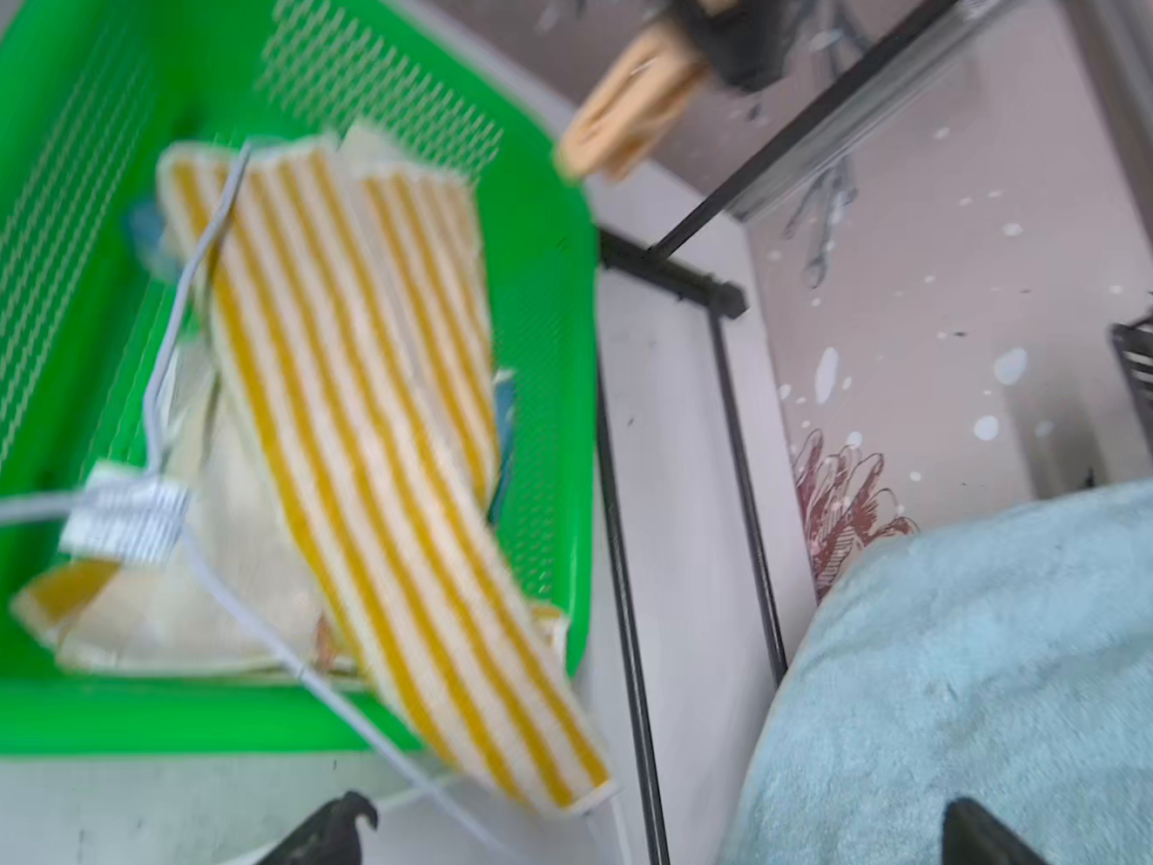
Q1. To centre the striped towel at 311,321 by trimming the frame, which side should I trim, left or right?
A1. Right

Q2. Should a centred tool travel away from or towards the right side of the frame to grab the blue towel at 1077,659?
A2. Towards

